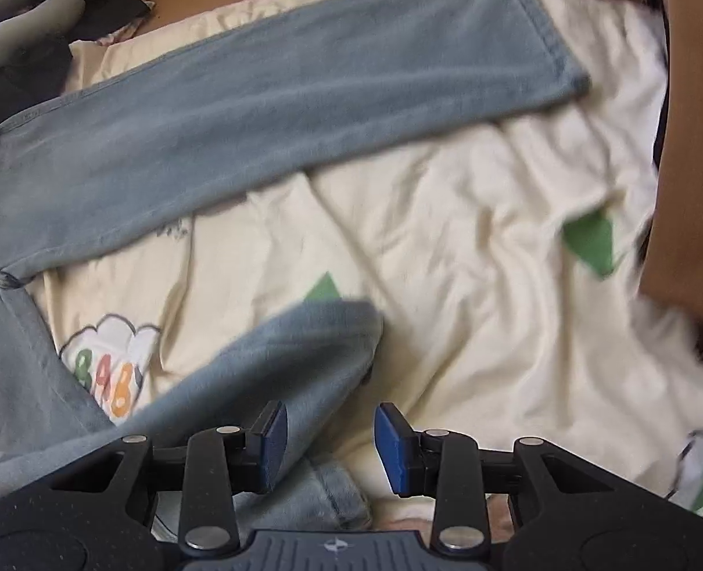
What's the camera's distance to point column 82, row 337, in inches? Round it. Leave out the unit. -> 15
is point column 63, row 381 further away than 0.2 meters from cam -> Yep
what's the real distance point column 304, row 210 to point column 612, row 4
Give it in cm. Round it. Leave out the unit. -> 37
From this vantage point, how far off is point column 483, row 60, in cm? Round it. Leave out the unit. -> 32
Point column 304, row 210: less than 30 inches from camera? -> Yep
